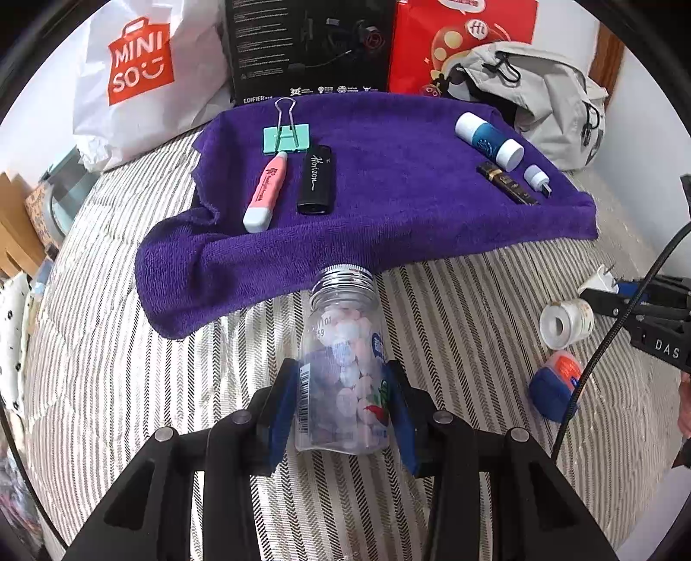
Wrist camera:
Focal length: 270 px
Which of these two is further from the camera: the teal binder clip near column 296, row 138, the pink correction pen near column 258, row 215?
The teal binder clip.
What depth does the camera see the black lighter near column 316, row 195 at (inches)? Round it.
Around 7 inches.
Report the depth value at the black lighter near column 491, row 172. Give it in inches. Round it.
Around 8 inches.
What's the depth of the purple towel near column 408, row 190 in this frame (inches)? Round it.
Around 7 inches.
